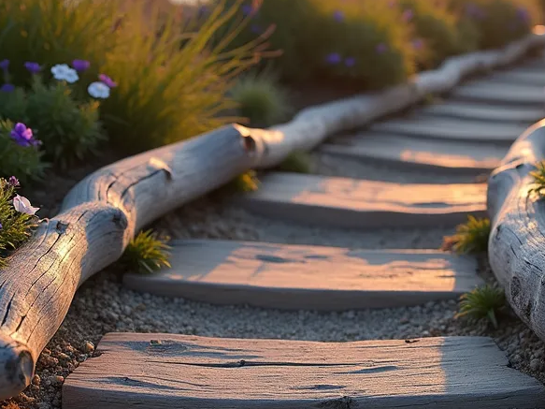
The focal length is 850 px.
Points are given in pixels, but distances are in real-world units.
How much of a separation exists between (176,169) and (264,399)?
6.29ft

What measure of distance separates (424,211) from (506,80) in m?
5.08

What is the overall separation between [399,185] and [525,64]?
610cm

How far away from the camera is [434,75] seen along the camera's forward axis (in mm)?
8502

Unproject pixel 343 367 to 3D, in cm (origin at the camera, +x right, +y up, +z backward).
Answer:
(26, -59, -311)

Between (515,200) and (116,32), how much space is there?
8.12 ft

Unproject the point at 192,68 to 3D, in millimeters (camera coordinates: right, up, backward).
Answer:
(-468, 795, -5045)

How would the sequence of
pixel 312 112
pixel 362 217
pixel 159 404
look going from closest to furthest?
pixel 159 404, pixel 362 217, pixel 312 112

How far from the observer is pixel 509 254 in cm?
339

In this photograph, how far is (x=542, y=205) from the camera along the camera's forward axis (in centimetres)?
365

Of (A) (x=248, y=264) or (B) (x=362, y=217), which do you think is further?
(B) (x=362, y=217)

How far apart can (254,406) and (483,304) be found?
1144 mm

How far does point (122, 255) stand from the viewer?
3988 mm

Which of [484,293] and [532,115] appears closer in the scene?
[484,293]

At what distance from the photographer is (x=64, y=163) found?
442 cm

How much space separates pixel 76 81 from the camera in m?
4.73

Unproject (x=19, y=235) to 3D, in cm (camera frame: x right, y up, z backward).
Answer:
(-92, -11, -321)

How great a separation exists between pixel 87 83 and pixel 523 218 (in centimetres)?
255

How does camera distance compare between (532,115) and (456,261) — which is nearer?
(456,261)

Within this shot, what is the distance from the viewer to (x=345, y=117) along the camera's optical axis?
6.94m

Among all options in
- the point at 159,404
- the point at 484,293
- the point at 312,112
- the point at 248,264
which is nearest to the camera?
the point at 159,404

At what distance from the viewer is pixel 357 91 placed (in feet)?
25.0

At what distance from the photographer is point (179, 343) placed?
3.32 m
